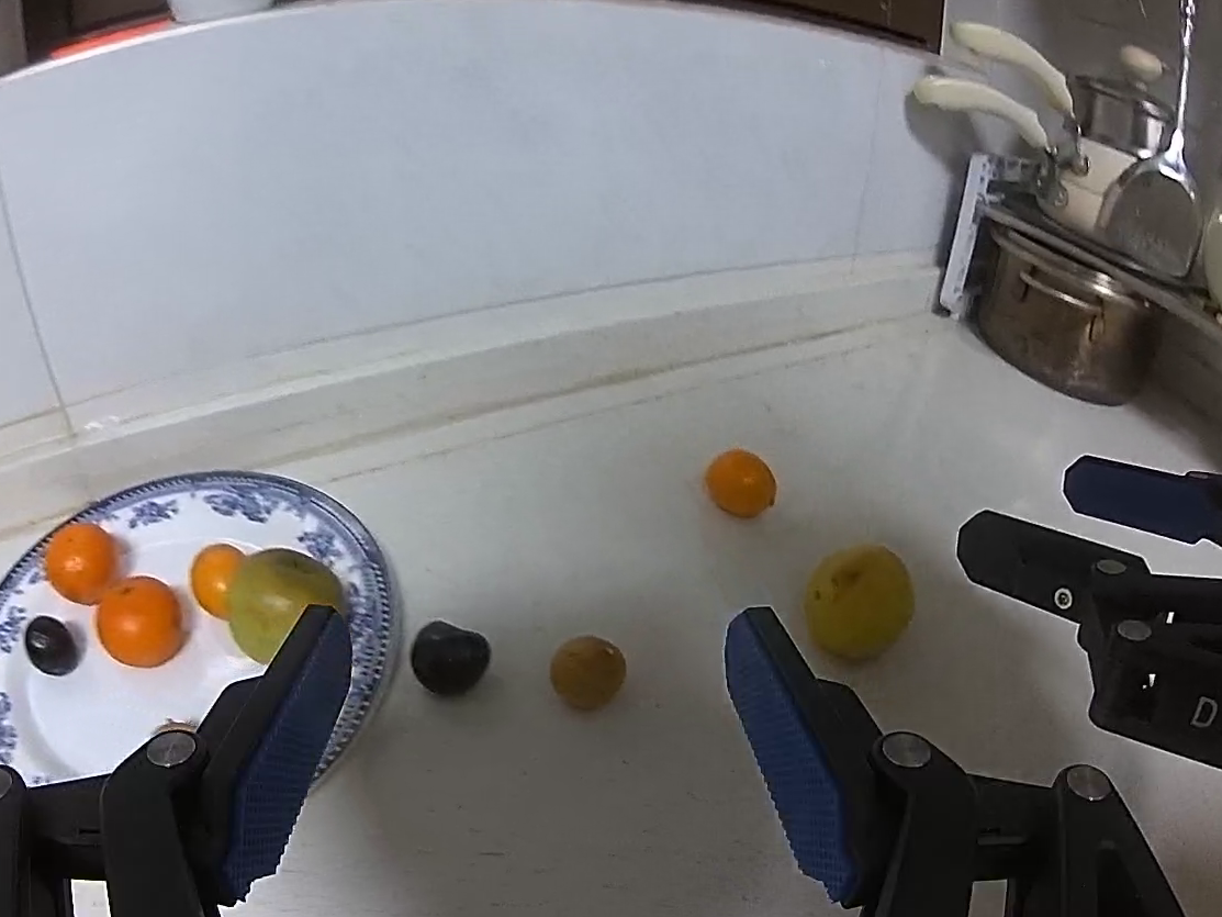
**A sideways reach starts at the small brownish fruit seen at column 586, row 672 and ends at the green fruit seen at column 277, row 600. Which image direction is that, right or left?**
Left

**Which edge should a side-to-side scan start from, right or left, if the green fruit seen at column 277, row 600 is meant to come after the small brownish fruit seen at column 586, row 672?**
Right

